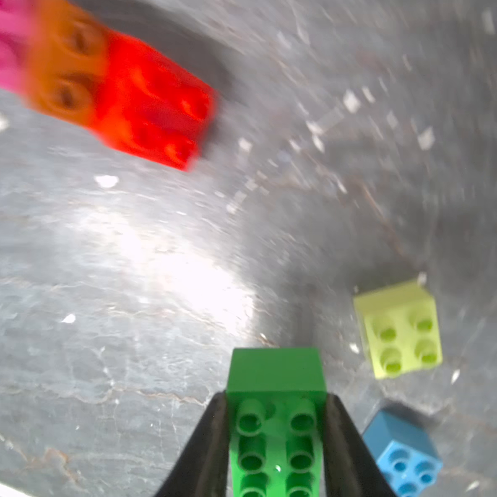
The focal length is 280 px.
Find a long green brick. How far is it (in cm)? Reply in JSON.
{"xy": [277, 386], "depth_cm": 8.8}
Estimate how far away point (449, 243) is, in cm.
13.6
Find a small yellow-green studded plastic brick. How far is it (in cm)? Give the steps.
Position in the image: (397, 316)
Opposite edges: (362, 338), (437, 320)
Size in pixels = sqrt((437 - 362)**2 + (338 - 320)**2) = 77 px
Real size ~ 3.4 cm
Distance from the camera = focal length * real size / size in pixels = 280 * 3.4 / 77 = 12.4 cm
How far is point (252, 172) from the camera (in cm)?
12.7
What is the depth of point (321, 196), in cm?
13.0
